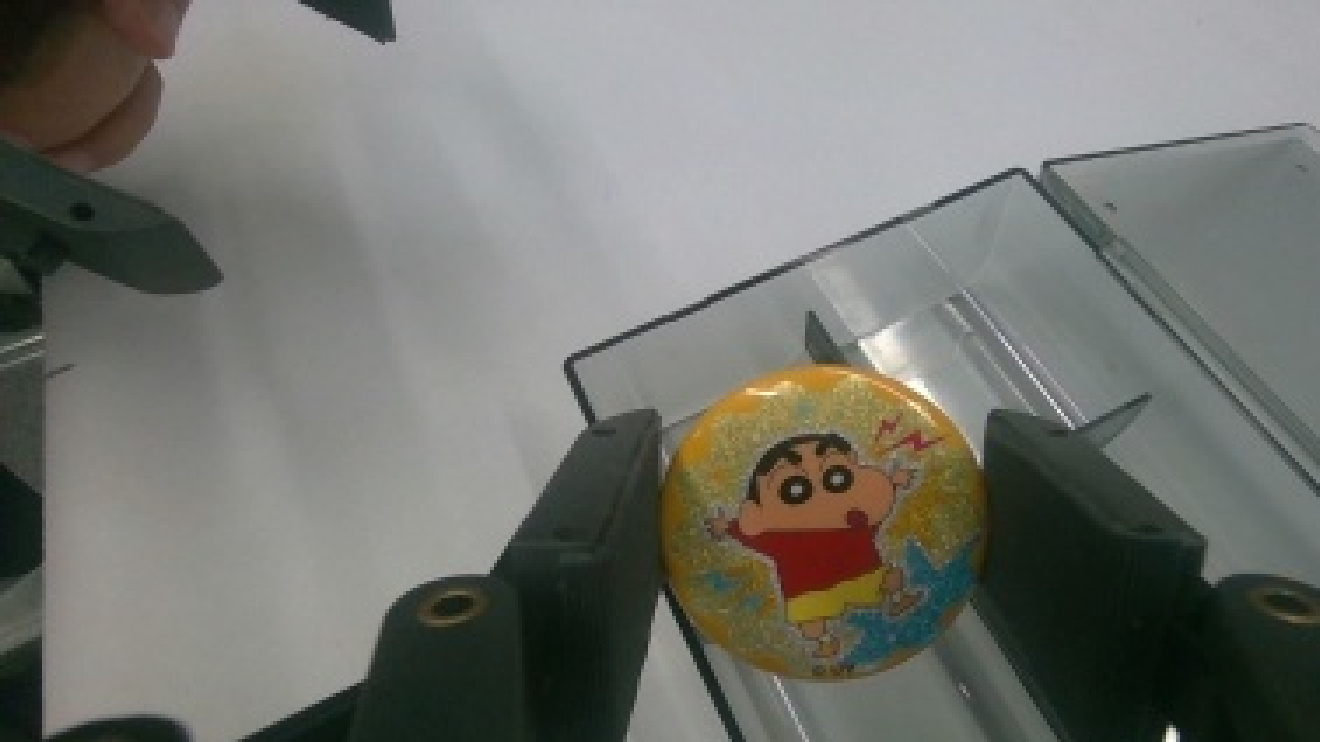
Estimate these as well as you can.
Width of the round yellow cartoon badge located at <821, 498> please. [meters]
0.037
